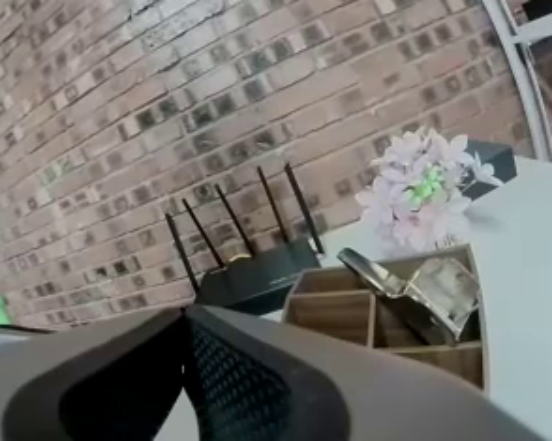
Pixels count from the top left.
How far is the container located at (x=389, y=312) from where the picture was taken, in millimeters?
Roughly 283 millimeters.
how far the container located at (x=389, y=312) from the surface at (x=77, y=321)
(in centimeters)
I'd say 101.2 centimeters.
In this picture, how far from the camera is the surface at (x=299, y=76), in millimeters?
616 millimeters.
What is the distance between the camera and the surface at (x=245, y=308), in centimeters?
About 49.8 centimeters from the camera.
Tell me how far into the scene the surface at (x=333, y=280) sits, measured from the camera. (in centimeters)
35.7 centimeters or so.
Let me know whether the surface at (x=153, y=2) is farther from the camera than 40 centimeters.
Yes
